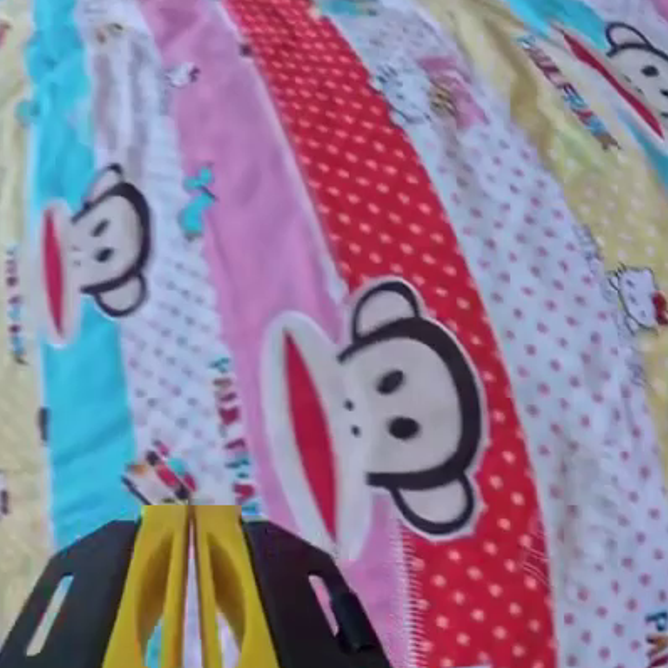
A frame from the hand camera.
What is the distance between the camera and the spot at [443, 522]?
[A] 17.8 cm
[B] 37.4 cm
B
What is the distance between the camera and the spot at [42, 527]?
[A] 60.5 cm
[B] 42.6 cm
B
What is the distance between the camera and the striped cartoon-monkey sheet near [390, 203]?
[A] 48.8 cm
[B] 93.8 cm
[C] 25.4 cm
A
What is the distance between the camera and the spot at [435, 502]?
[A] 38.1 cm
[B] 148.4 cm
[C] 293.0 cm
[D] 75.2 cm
A
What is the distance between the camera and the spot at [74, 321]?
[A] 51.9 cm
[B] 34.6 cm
A
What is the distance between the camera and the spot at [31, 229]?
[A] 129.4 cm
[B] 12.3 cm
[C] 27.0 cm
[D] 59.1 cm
D
